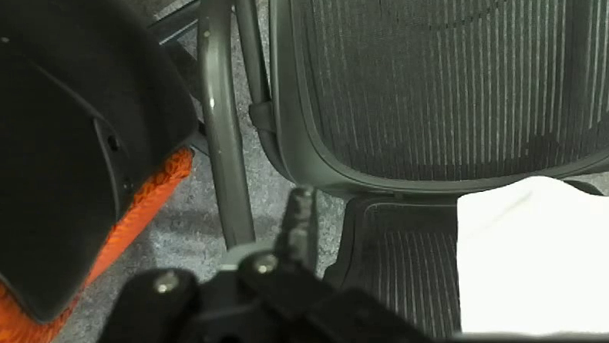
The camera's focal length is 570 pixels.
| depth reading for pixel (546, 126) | 29 inches |
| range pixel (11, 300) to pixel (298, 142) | 17 inches |
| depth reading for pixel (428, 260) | 28 inches |
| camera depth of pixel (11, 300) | 14 inches |
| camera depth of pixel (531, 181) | 28 inches |
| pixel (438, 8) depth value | 27 inches |
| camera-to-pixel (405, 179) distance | 31 inches |
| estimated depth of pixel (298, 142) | 30 inches |
